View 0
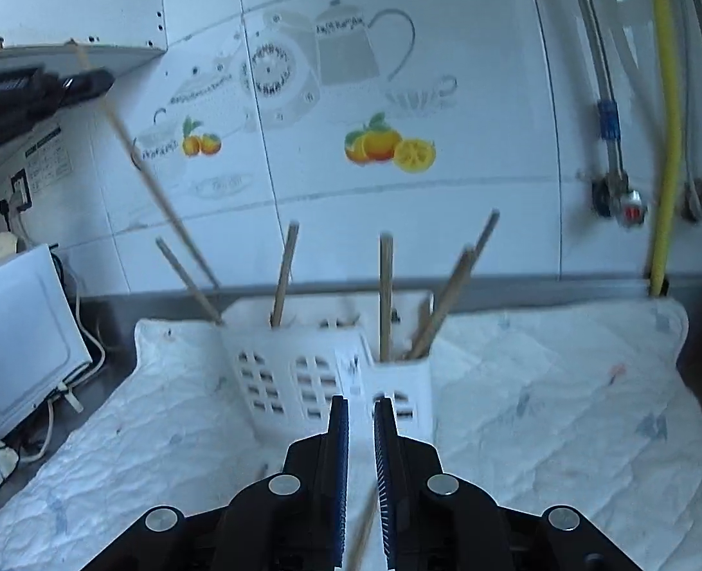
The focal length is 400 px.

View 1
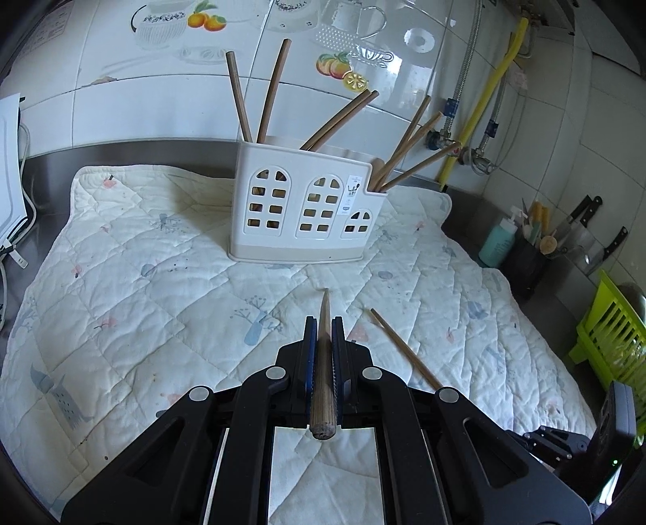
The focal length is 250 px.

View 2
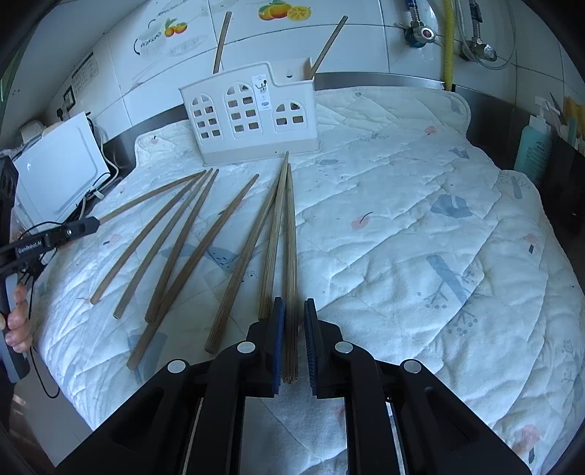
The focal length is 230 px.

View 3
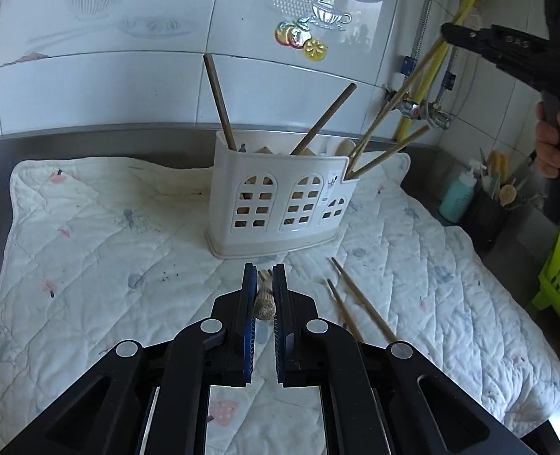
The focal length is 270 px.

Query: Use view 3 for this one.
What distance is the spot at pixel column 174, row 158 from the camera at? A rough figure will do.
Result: 0.37 metres
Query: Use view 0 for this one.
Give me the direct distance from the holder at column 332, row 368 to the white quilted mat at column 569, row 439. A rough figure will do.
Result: 0.24 metres
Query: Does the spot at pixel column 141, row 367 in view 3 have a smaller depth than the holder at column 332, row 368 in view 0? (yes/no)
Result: yes
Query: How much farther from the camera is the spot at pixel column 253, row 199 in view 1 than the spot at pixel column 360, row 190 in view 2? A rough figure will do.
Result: 0.04 metres
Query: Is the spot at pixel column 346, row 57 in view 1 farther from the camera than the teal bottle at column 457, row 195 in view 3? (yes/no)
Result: no
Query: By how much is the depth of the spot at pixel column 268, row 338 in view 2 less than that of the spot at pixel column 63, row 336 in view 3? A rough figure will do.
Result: 0.11 metres
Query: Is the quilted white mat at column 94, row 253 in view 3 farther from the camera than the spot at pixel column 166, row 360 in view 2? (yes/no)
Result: yes
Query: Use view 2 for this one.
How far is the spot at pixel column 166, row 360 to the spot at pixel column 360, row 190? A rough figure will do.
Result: 0.22 metres
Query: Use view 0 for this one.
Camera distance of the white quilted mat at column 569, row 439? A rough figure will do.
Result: 0.32 metres
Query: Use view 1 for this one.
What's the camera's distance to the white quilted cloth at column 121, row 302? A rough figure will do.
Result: 0.18 metres
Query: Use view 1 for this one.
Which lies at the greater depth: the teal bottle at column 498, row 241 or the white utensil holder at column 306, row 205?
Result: the teal bottle
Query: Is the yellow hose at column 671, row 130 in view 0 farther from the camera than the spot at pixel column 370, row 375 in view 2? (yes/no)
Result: yes
